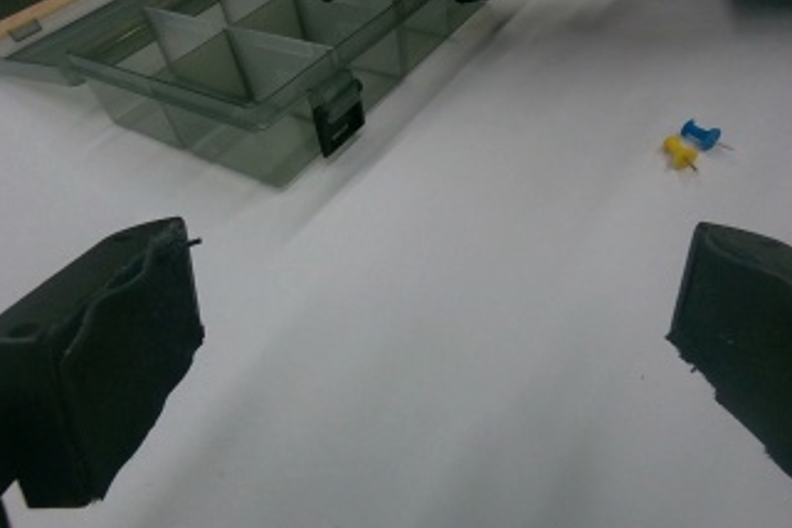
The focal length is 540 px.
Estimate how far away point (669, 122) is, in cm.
23.3
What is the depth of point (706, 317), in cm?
8.6
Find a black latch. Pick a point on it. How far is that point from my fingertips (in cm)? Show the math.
Where the fingertips would meet: pixel (445, 297), depth ≈ 11.2 cm
Black latch: pixel (336, 104), depth ≈ 22.2 cm
Ahead = object depth - fingertip depth = 22.2 - 11.2 = 11.0 cm
Right of the fingertips ≈ -3.5 cm
Down from the fingertips ≈ -7.3 cm
Straight-line distance = sqrt(ahead^2 + right^2 + down^2) = sqrt(11.0^2 + (-3.5)^2 + (-7.3)^2) = 13.7 cm
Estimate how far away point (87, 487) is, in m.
0.068
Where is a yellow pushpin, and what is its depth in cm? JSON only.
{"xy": [682, 151], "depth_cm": 21.1}
